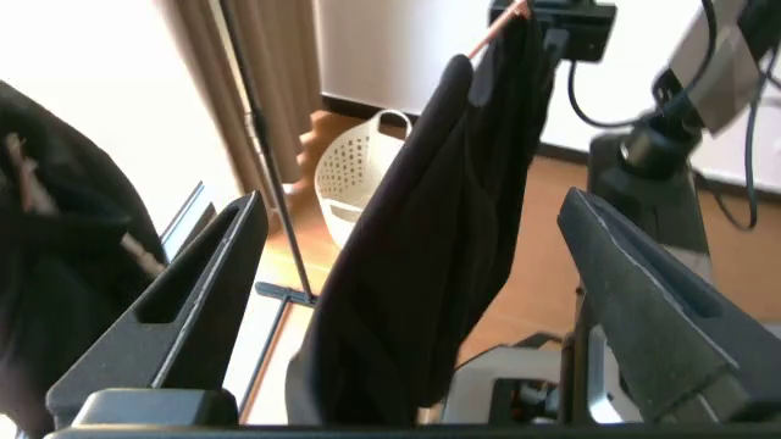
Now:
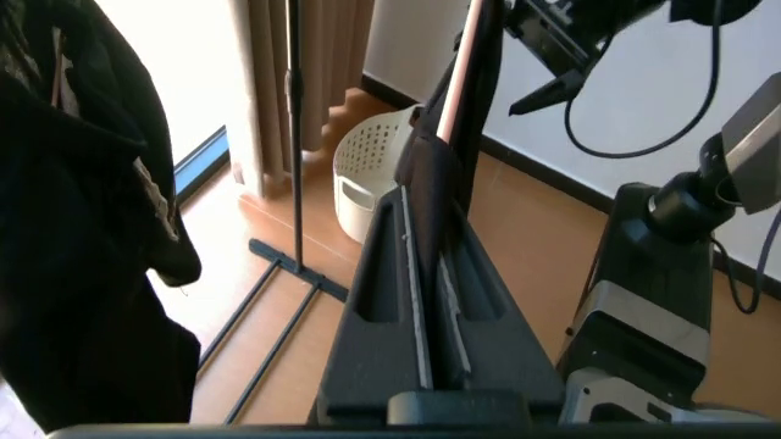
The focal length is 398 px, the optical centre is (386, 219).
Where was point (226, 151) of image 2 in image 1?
[210, 204]
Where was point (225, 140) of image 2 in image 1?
[205, 194]
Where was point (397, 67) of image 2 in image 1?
[353, 81]
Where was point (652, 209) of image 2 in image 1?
[625, 154]
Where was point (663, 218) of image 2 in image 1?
[637, 160]
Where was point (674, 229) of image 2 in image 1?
[650, 168]
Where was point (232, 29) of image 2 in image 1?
[185, 87]
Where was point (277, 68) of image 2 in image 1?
[238, 112]
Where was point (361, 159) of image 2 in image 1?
[342, 177]
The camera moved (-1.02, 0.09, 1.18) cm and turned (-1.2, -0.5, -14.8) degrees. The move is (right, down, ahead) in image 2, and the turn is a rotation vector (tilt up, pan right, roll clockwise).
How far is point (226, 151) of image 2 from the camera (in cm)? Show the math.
In image 1: (210, 204)
Lens distortion: small
Without the rotation = (210, 204) rotated by (1.2, 0.5, 14.8) degrees = (224, 152)
Shift in x = 224 - 226 = -2 px, too small to triangulate
Depth ≈ 153.8 cm
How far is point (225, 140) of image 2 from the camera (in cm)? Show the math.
In image 1: (205, 194)
Lens distortion: small
Without the rotation = (205, 194) rotated by (1.2, 0.5, 14.8) degrees = (222, 141)
Shift in x = 222 - 225 = -3 px, too small to triangulate
Depth ≈ 155.6 cm
